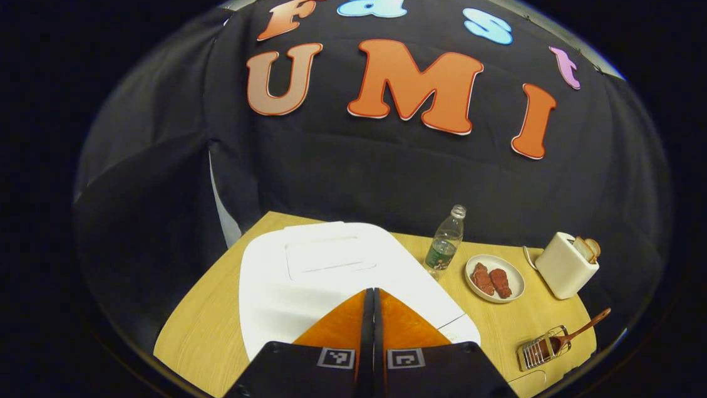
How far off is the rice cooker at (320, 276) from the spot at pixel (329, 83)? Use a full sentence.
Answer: Between the spot at pixel (329, 83) and the rice cooker at (320, 276), the distance is 21.2 in.
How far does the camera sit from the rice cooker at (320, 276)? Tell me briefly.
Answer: The depth of the rice cooker at (320, 276) is 8.3 in.
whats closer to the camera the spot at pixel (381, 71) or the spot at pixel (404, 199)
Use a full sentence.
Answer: When the spot at pixel (381, 71) and the spot at pixel (404, 199) are compared by distance to the camera, the closer is the spot at pixel (381, 71).
